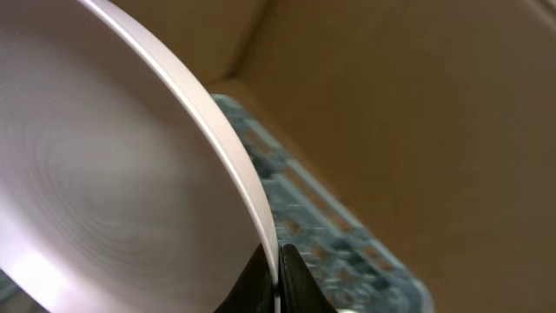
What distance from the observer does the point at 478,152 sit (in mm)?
430

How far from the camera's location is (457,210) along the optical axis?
1.584 ft

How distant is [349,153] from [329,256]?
207mm

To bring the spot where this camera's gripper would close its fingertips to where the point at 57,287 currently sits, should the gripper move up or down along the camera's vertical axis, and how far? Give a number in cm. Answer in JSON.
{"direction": "down", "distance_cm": 2.4}

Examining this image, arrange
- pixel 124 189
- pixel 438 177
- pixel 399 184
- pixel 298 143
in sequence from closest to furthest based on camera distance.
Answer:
pixel 124 189
pixel 438 177
pixel 399 184
pixel 298 143

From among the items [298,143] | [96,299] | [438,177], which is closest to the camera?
[96,299]

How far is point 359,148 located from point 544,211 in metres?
0.29

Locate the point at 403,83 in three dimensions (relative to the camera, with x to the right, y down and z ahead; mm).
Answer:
(210, -117, 461)

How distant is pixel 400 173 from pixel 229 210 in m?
0.50

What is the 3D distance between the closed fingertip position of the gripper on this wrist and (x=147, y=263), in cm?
5.3

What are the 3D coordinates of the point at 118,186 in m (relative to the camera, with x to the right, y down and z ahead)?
(-0.056, 0.011, 0.101)

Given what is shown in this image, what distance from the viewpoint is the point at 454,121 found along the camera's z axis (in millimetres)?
434

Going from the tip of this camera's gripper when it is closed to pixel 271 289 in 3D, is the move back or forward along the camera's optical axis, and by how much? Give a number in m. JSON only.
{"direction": "back", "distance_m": 0.023}

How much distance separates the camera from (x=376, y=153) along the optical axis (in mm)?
537

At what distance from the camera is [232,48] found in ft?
1.95

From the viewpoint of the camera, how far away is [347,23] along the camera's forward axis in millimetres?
479

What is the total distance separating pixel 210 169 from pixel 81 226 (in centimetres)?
7.1

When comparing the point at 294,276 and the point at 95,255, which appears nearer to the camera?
the point at 294,276

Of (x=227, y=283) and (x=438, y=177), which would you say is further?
(x=438, y=177)

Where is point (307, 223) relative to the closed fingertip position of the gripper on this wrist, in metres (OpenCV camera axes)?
(0.055, 0.084, 0.392)

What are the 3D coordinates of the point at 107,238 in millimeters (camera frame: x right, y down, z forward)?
(-67, 33, 112)

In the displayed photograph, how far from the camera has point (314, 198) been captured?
0.47 m

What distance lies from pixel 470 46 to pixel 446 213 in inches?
10.94

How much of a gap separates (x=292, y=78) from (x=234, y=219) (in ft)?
1.76

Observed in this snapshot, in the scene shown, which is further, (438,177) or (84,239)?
(438,177)

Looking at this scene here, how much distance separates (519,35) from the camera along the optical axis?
0.35m

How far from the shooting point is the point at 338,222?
0.47m
